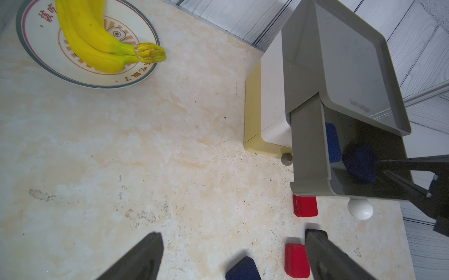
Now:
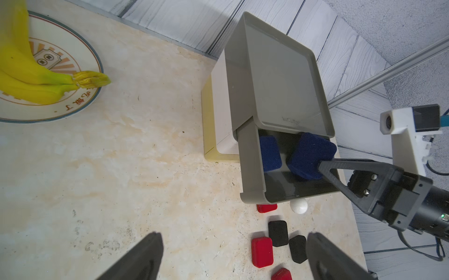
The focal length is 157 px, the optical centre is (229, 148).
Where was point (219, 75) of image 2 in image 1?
[272, 58]
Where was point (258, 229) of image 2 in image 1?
[293, 234]
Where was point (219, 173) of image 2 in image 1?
[257, 165]
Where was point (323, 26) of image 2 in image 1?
[393, 15]
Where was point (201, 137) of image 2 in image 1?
[242, 125]
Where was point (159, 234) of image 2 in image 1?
on the gripper
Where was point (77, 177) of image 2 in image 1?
[126, 144]
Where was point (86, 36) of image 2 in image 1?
[148, 18]
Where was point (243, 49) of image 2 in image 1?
[309, 22]
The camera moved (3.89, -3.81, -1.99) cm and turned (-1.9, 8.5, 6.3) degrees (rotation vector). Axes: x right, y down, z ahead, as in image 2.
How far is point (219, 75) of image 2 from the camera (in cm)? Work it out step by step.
Match in image 1: (272, 58)
Lens distortion: small, but non-square pixels can throw off triangulation
Depth by eye ≈ 32.9 cm
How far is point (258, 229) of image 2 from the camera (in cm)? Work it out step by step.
Match in image 1: (293, 234)
Lens distortion: small, but non-square pixels can throw off triangulation
Depth by eye ≈ 41.7 cm
